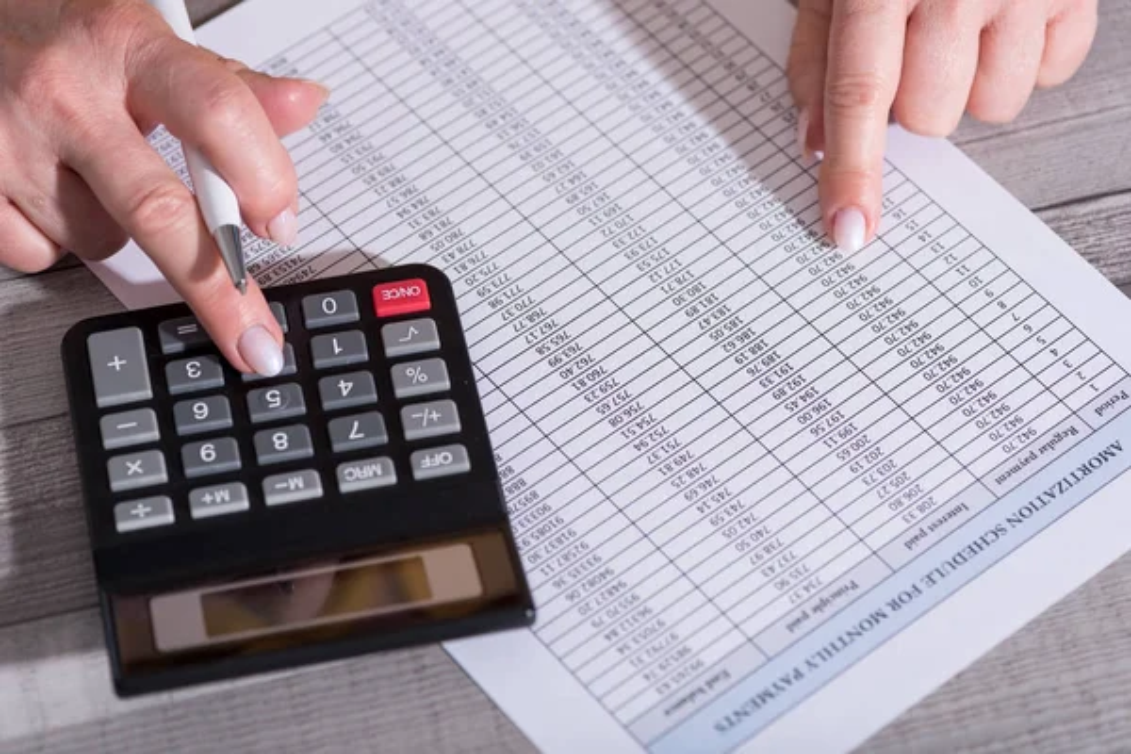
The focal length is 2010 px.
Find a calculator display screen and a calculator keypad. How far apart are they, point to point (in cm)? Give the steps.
Calculator display screen: at (315, 596), depth ≈ 48.2 cm
Calculator keypad: at (276, 411), depth ≈ 50.0 cm
Offset across the image ≈ 4.6 cm
Depth offset = 50.0 - 48.2 = 1.8 cm
Straight-line distance = √(offset across the image² + depth offset²) = √(4.6² + 1.8²) = 4.9 cm
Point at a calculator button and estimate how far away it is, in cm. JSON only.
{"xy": [119, 366], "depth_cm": 50.5}
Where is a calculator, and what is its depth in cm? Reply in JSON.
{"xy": [289, 485], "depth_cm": 49.0}
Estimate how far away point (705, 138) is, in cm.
57.6
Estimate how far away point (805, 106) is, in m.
0.574
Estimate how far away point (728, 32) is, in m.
0.602
